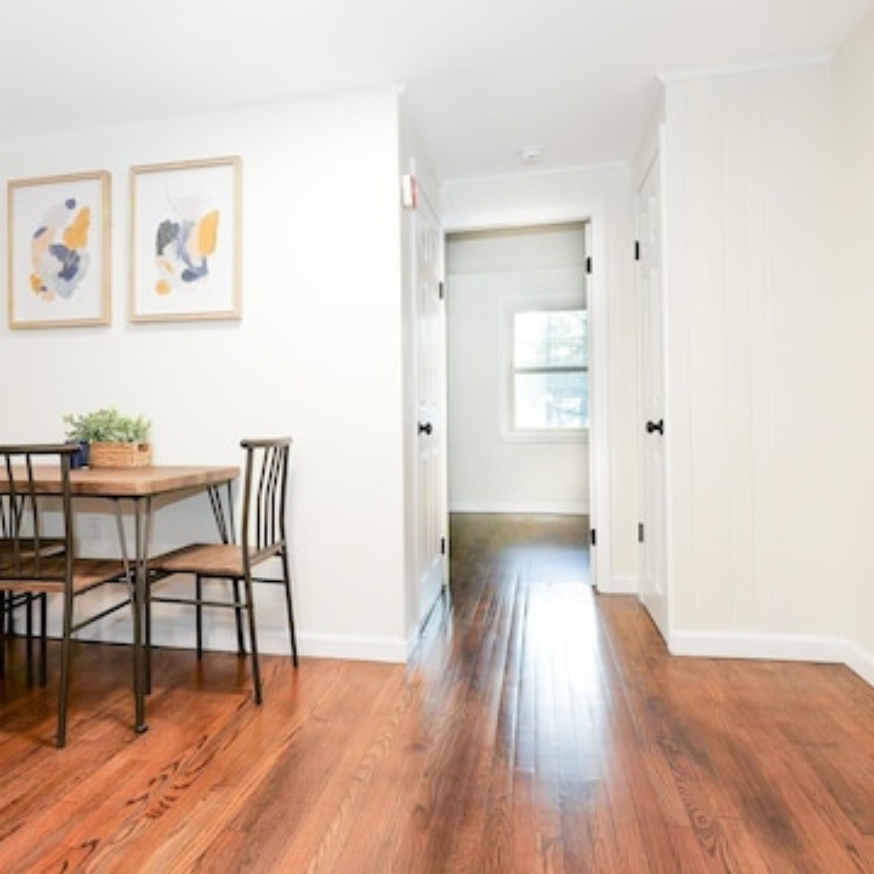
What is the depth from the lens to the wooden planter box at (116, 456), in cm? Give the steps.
Edges: (88, 455), (152, 455)
Real size across the line of sight ≈ 24.6 cm
Size in the image = 152 − 88 = 64 px
Focal length ≈ 710 px
Depth = focal length × real size ÷ size in the image = 710 × 24.6 ÷ 64 = 272.9 cm
